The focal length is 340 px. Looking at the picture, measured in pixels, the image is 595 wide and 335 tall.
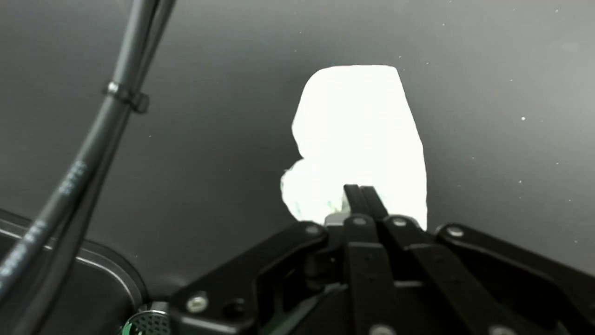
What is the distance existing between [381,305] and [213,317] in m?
0.04

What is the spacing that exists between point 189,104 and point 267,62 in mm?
86

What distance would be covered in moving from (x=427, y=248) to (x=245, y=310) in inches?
2.23

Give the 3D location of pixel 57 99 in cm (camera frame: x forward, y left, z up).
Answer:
(34.0, 24.1, 6.9)

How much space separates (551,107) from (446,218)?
131 millimetres

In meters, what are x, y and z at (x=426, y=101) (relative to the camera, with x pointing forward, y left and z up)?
(0.301, -0.112, 0.060)

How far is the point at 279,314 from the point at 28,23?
37.2cm

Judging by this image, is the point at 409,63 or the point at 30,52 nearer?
the point at 409,63

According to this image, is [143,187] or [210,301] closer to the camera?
[210,301]

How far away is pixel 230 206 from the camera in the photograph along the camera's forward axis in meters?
0.36

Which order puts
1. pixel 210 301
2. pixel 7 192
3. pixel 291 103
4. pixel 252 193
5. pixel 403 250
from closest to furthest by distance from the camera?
pixel 210 301 < pixel 403 250 < pixel 291 103 < pixel 252 193 < pixel 7 192

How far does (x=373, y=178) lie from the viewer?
0.19 metres

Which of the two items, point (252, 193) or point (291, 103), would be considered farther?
point (252, 193)

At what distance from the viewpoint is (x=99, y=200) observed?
1.226 feet

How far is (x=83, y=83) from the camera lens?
331mm

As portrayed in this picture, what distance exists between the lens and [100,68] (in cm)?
32.5

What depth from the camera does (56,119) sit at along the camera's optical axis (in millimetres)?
347

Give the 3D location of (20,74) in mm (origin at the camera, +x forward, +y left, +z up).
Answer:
(335, 274, 93)

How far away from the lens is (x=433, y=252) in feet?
0.33

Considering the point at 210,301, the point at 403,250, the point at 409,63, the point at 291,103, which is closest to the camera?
the point at 210,301

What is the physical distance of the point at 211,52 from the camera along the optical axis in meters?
0.31

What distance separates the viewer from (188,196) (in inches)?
14.12

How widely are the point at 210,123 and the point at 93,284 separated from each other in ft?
0.77
